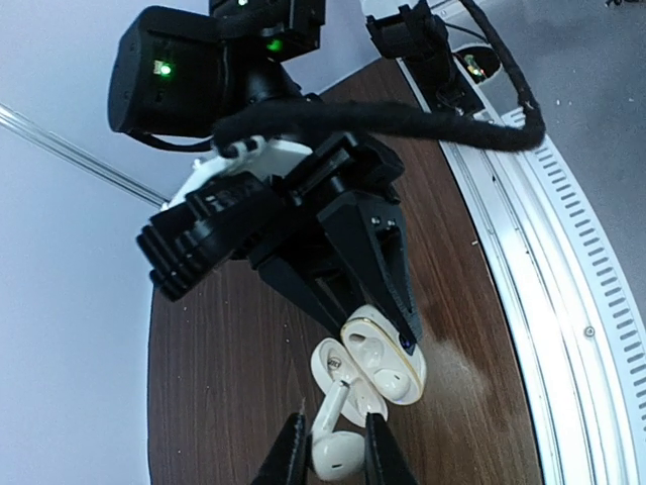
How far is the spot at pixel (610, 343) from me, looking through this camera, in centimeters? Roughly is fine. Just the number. 23
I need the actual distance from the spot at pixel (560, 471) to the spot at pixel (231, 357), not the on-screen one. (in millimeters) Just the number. 467
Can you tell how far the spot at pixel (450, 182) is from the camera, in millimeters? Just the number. 389
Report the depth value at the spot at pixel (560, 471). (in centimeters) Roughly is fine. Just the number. 21
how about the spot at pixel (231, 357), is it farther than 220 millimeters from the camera Yes.
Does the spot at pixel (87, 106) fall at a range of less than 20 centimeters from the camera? No.
